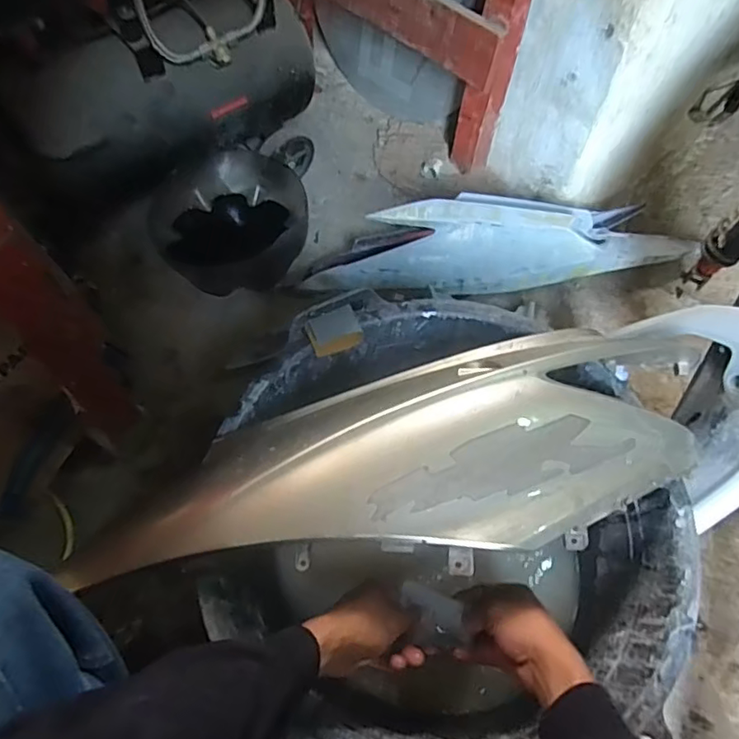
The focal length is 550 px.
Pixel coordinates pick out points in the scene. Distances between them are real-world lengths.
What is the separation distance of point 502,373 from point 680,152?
89.6 centimetres

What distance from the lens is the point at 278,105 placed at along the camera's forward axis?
0.925 m

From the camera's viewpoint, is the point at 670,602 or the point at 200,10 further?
the point at 200,10

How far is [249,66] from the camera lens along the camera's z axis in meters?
0.857

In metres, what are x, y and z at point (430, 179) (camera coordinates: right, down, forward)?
(0.115, -0.362, 1.055)

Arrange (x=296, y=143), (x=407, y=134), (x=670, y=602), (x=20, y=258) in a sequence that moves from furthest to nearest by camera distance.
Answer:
(x=407, y=134), (x=296, y=143), (x=670, y=602), (x=20, y=258)

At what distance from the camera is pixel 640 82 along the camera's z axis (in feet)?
2.686

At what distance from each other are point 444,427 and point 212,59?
67.1 cm

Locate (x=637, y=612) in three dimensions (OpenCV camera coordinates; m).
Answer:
(0.258, 0.234, 0.534)

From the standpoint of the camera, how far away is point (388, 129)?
1122 millimetres

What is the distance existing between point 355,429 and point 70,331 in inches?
12.04

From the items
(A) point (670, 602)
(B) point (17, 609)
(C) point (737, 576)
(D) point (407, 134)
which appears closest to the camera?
(B) point (17, 609)

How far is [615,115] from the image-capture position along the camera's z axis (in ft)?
2.799

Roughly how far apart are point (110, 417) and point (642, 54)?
2.862 ft

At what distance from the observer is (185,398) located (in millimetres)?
826

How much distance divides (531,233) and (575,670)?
24.81 inches

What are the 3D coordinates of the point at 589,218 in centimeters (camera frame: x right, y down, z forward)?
(38.2, -26.3, 96.4)

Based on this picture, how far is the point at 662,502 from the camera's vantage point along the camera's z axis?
554 mm

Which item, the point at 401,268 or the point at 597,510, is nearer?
the point at 597,510

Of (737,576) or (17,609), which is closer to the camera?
(17,609)

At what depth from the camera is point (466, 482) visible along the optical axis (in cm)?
47.5

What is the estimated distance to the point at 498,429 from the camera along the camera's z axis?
1.621 feet

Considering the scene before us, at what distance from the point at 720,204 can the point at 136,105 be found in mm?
1056
